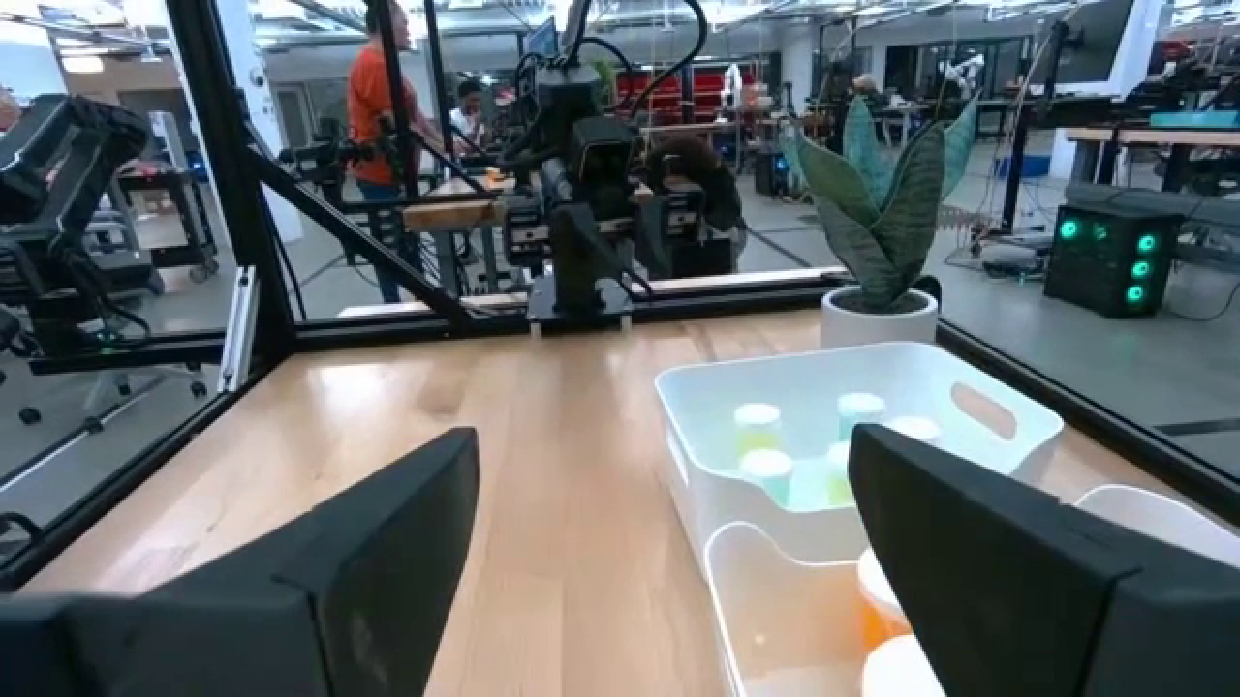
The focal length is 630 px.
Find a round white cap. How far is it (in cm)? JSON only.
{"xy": [764, 463], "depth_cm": 32.7}
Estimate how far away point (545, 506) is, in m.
0.413
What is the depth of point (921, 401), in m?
0.419
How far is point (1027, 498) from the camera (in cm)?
7.7
